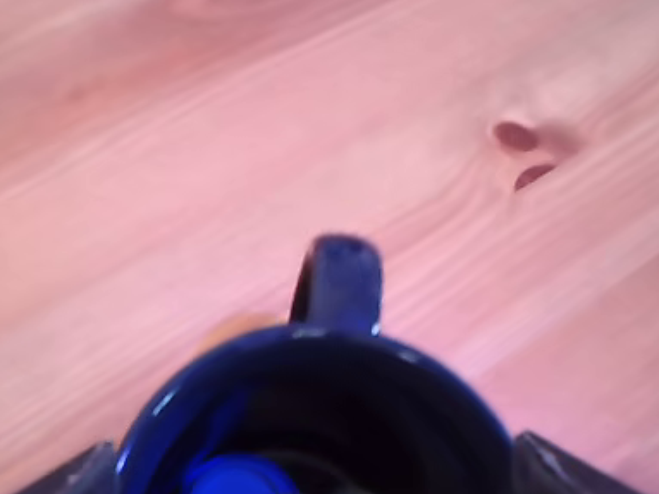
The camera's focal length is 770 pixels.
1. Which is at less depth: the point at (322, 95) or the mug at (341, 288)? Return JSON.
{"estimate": "mug at (341, 288)"}
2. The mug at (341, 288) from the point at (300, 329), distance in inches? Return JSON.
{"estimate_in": 0.8}
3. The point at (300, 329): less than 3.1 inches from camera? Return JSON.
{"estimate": false}
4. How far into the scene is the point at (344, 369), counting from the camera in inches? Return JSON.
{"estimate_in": 6.4}
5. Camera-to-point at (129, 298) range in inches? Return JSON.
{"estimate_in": 9.6}
